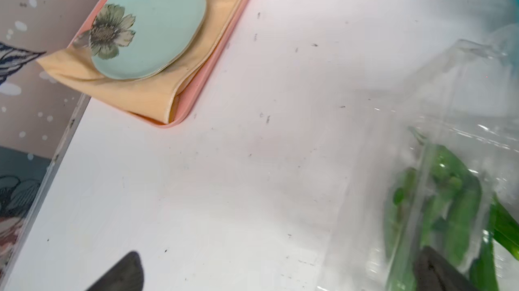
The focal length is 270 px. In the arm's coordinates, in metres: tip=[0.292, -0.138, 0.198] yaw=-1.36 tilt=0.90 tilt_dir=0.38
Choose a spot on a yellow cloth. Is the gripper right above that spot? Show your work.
Yellow cloth: pixel (148, 97)
Going straight down, the gripper lands at: (311, 246)
Gap right in the image ≈ -0.197 m
Gap up in the image ≈ 0.162 m
Image right, in the arm's axes = (cos(yaw), sin(yaw)) = (cos(-1.36), sin(-1.36)) = (0.209, -0.978)
Image up, in the arm's axes = (-sin(yaw), cos(yaw)) = (0.978, 0.209)
Move = gap right × image right + gap up × image up = -0.197 × (0.209, -0.978) + 0.162 × (0.978, 0.209) = (0.117, 0.227) m
Goal = tip + move = (0.292, -0.138) + (0.117, 0.227) = (0.409, 0.089) m
Length of the move = √(0.117² + 0.227²) = 0.255 m
Lined up (within 0.02 m)? 0.255 ≥ 0.02, so no
